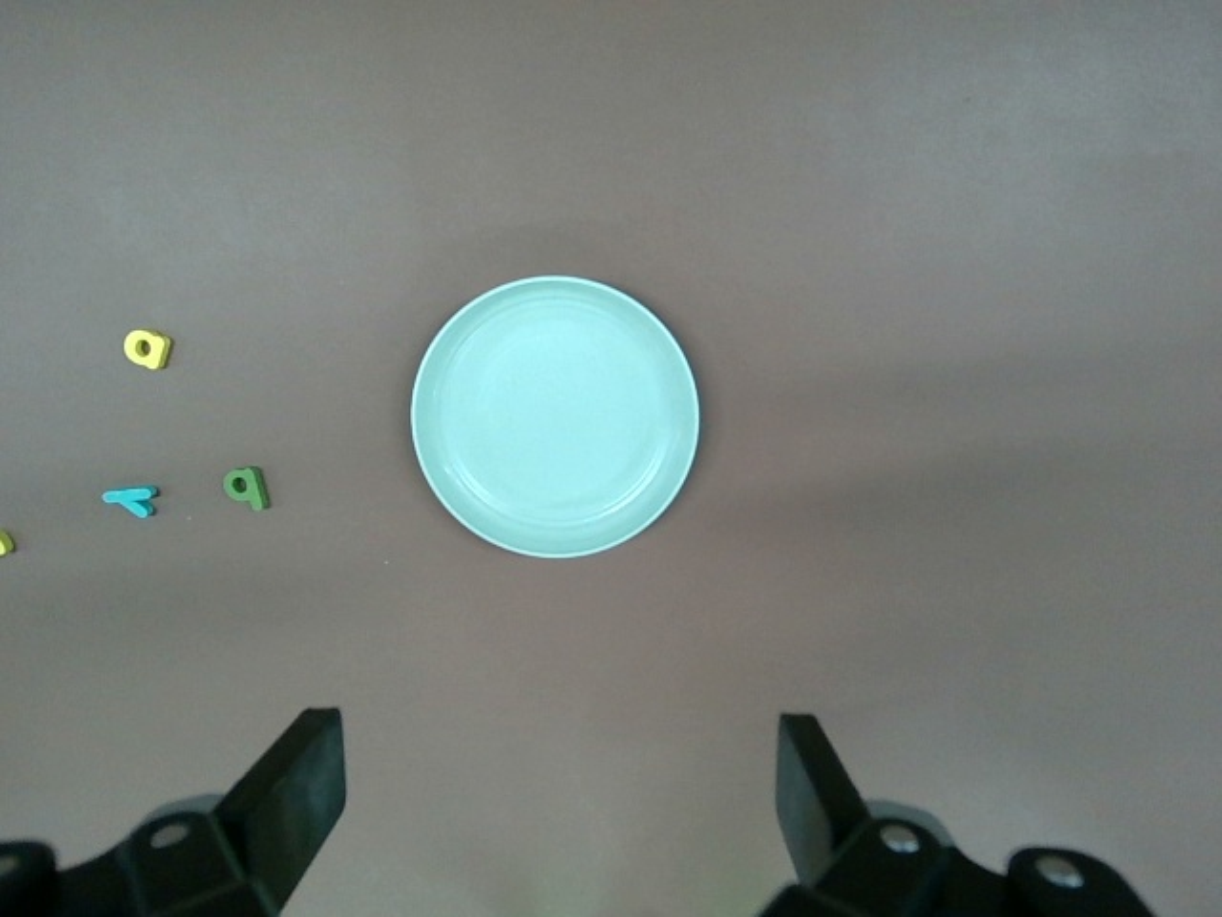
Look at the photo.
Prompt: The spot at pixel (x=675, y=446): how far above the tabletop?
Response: 1.6 cm.

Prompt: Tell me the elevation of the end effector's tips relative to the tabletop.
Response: 38.3 cm.

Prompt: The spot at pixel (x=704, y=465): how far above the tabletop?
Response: 0.0 cm.

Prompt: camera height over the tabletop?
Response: 52.7 cm.

